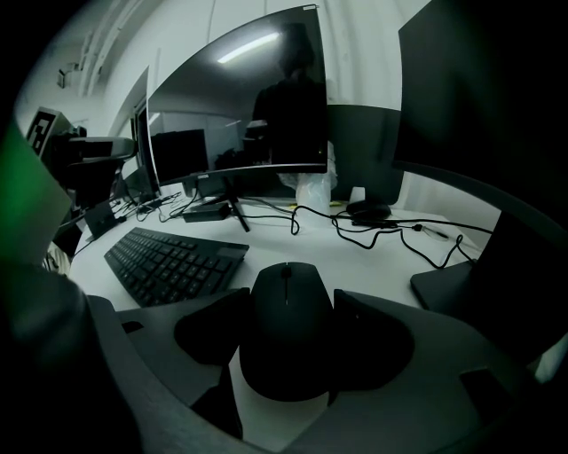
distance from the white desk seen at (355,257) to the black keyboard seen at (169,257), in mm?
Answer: 280 millimeters
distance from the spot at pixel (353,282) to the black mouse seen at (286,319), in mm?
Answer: 106 millimeters
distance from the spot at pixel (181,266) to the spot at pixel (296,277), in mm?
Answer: 155 millimeters
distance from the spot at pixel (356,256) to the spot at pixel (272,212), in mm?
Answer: 224 millimeters
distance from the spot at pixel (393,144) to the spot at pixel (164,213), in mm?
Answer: 784 millimeters
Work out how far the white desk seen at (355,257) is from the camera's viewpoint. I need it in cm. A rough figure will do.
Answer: 18 centimeters
